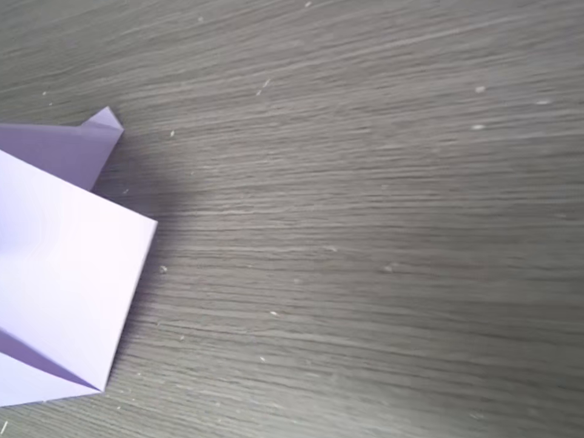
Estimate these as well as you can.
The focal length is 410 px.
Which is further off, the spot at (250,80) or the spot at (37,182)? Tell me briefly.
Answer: The spot at (250,80).
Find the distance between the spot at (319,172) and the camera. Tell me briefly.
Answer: Somewhere near 7.2 inches.
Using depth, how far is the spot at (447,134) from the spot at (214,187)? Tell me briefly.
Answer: It's about 4.3 inches.
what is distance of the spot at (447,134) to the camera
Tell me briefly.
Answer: Looks like 6.5 inches.
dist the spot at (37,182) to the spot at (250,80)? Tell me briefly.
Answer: Best guess: 4.4 inches.
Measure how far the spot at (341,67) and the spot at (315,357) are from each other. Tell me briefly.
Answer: Roughly 4.8 inches in a straight line.
